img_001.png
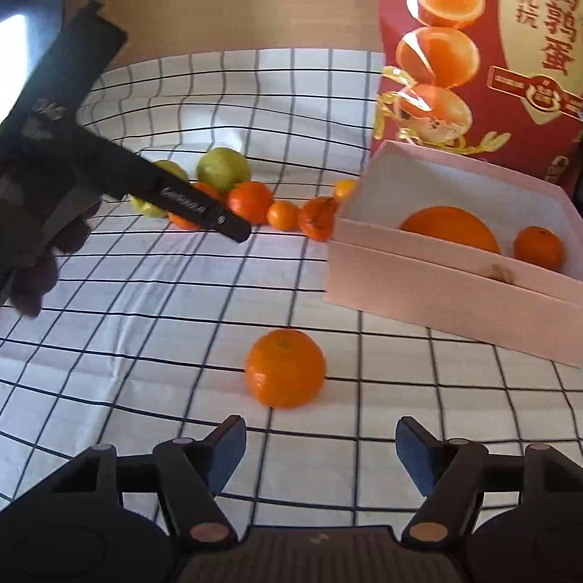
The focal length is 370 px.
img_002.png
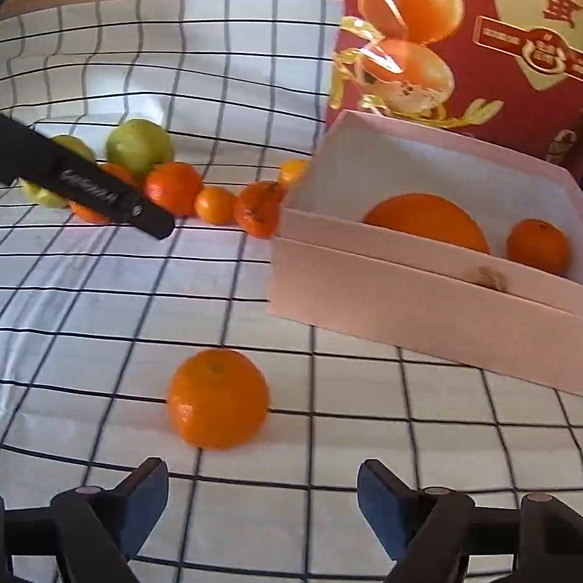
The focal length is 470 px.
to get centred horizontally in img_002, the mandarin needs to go left.
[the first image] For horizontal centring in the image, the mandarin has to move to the left.
